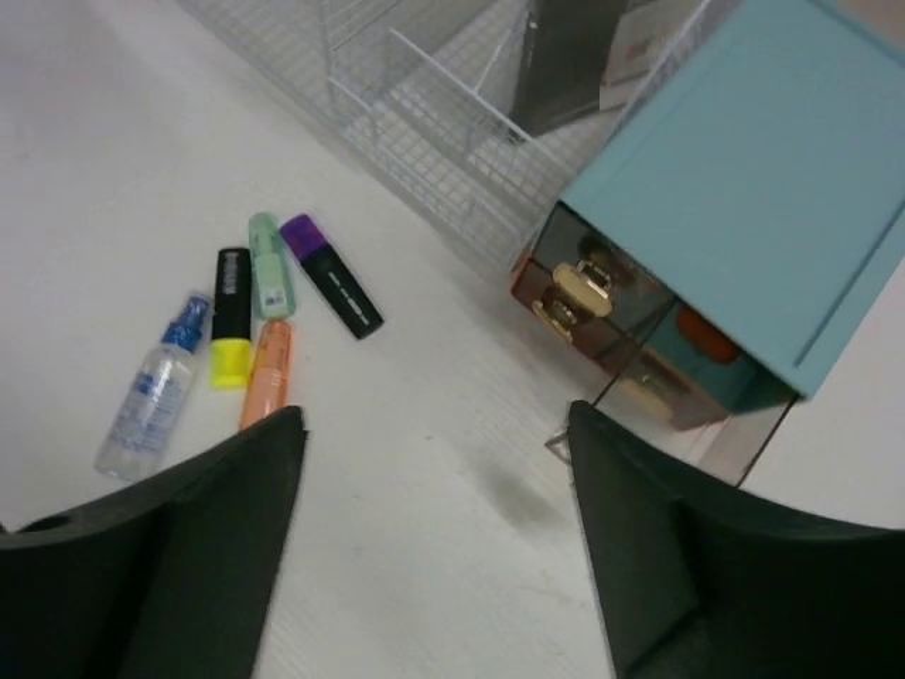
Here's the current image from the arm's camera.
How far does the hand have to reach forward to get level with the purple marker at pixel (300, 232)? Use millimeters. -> 248 mm
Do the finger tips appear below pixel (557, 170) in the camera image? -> yes
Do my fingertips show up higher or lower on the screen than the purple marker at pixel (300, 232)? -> lower
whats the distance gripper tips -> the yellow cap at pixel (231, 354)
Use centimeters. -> 28.0 cm
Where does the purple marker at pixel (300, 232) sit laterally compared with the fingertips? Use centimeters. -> 10.8 cm left
